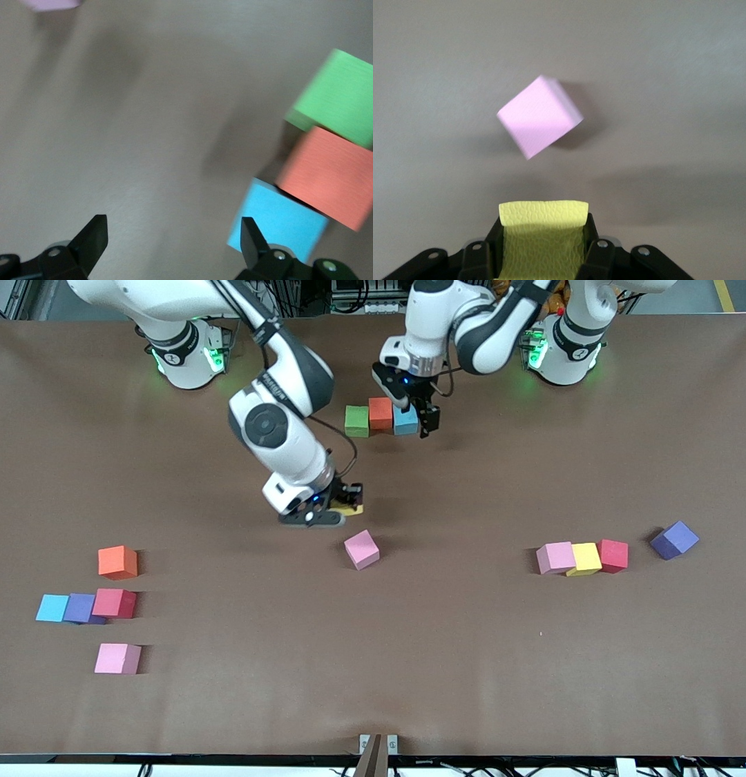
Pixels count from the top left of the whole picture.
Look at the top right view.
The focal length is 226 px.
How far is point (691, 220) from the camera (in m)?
0.270
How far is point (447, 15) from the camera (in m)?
0.296
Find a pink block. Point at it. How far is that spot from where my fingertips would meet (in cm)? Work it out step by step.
Where the fingertips would meet: pixel (546, 223), depth ≈ 16.4 cm
Pink block: pixel (540, 124), depth ≈ 22.4 cm
Ahead = object depth - fingertip depth = 22.4 - 16.4 = 6.0 cm
Right of the fingertips ≈ -0.9 cm
Down from the fingertips ≈ -7.6 cm
Straight-line distance = √(ahead² + right² + down²) = √(6.0² + (-0.9)² + (-7.6)²) = 9.7 cm
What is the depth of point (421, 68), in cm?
31.9
